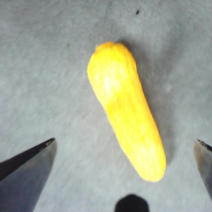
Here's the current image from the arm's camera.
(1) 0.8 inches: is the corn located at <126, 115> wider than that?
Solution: Yes.
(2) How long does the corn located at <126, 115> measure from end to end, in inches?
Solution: 5.2 inches.
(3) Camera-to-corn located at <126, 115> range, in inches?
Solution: 6.8 inches.
